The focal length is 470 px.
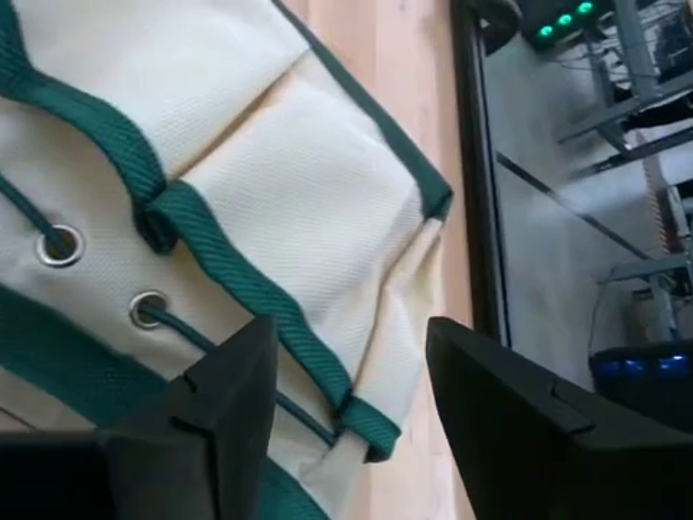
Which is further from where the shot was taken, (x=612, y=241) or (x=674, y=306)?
(x=612, y=241)

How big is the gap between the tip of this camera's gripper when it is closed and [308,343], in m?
0.027

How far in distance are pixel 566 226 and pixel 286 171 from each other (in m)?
2.748

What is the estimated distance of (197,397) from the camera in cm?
6.7

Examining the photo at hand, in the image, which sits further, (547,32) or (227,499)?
(547,32)

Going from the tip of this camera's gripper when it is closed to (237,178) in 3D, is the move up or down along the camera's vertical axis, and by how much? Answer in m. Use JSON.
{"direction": "up", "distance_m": 0.039}

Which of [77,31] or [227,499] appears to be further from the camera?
[77,31]

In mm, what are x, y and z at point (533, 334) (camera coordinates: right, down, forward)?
(802, 321, 2077)

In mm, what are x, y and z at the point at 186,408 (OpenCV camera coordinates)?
(-22, 21, 64)

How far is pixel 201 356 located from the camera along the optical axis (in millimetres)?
120

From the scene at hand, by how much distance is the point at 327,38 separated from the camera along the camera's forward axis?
30.0cm

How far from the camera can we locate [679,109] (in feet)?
8.709

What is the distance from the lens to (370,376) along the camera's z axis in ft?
0.503

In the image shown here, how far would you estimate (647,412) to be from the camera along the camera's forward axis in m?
2.183

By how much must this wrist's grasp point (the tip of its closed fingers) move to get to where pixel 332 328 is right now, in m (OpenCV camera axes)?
(-0.007, 0.002, 0.031)

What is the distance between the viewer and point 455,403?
0.299 ft

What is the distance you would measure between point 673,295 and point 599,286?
0.335 meters

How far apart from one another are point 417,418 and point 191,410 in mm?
224

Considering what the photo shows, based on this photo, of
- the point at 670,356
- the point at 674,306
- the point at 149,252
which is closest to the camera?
the point at 149,252

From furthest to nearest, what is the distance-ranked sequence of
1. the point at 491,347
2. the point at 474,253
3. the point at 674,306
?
the point at 674,306, the point at 474,253, the point at 491,347

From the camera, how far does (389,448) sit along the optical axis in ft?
0.517

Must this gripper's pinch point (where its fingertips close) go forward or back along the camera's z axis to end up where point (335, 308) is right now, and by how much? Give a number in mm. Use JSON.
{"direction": "forward", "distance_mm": 32}

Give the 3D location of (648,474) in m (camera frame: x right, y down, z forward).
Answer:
(0.030, 0.021, 0.048)

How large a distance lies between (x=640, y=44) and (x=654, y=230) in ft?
5.288

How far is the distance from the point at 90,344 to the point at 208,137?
0.194ft

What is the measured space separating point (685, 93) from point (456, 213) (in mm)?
2815

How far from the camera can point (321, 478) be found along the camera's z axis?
5.94 inches
